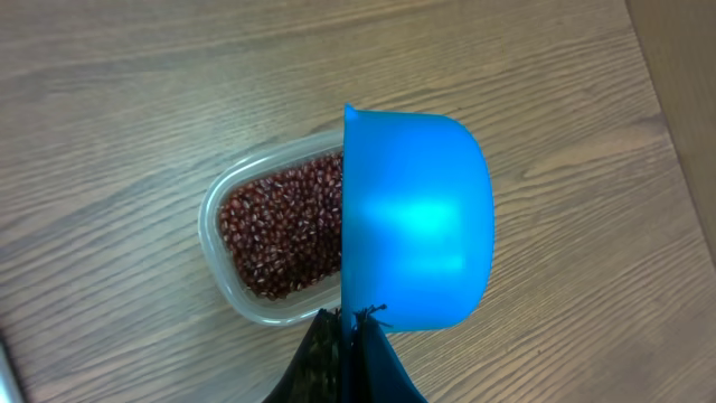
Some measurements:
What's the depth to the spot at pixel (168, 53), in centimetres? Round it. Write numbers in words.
Thirty centimetres.
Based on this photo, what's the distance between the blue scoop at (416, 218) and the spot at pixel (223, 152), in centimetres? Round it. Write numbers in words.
Twenty-five centimetres.
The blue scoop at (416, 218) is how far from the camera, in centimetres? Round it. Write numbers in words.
Ten centimetres.
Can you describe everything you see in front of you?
I'm looking down at a wooden-looking surface with a clear plastic container holding many small, shiny, dark reddish-brown pieces. A bright blue, curved object covers the container's right side, and dark gripper parts show at the bottom of the view. A pale object is partly visible at the lower left edge.
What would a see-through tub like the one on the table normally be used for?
It is normally used for holding or storing small items or food.
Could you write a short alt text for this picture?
A robot gripper with a bright blue scoop-like tool above a clear container of dark reddish-brown pieces on a wood-grain surface.
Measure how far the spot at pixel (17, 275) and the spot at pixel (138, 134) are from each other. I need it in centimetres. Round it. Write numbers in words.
Thirteen centimetres.
